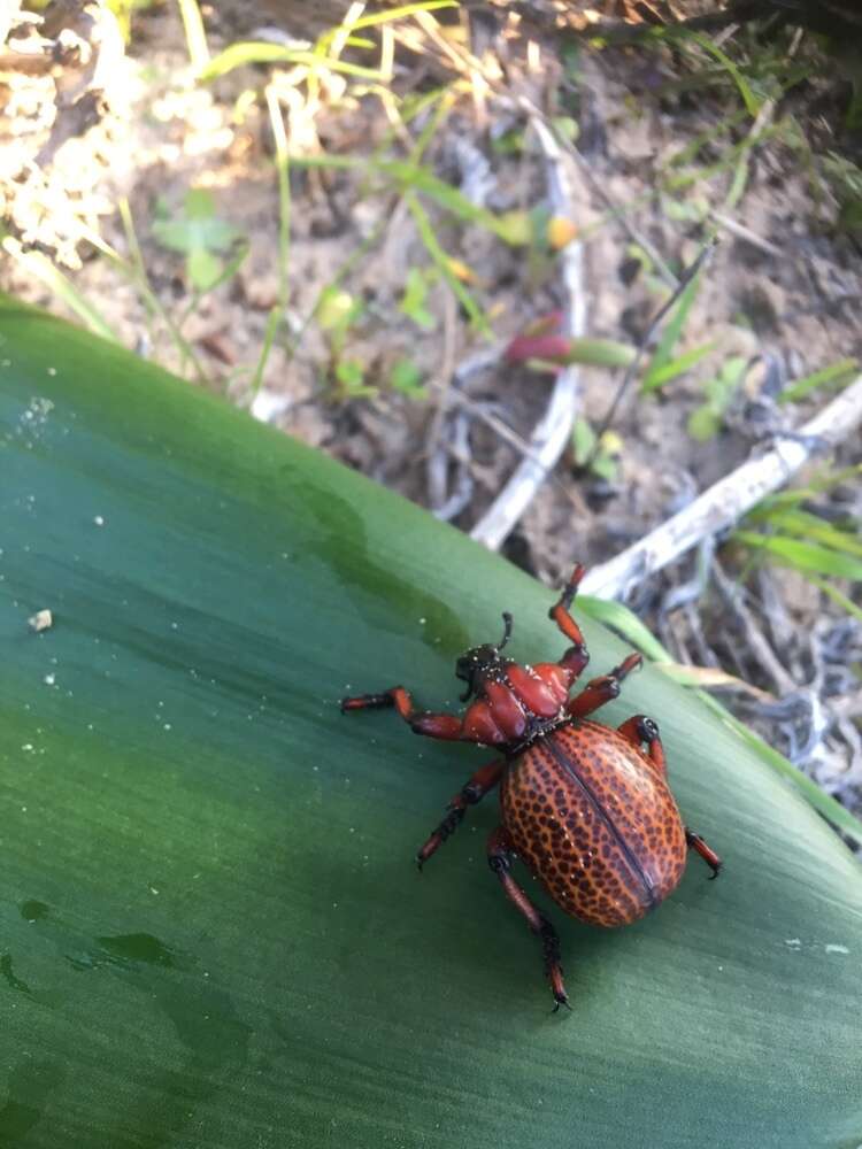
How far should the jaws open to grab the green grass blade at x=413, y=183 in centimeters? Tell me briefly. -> I'd estimate 0.5 centimeters.
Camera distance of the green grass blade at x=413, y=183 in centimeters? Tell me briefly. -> 24.3 centimeters from the camera.
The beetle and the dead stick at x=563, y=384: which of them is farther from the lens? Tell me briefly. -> The dead stick is further away.
